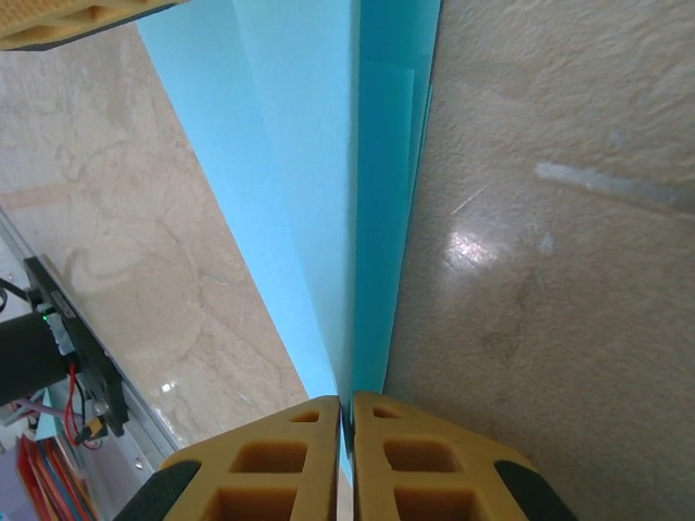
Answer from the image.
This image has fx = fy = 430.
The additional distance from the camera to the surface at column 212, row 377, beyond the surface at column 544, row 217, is 11.2 cm.
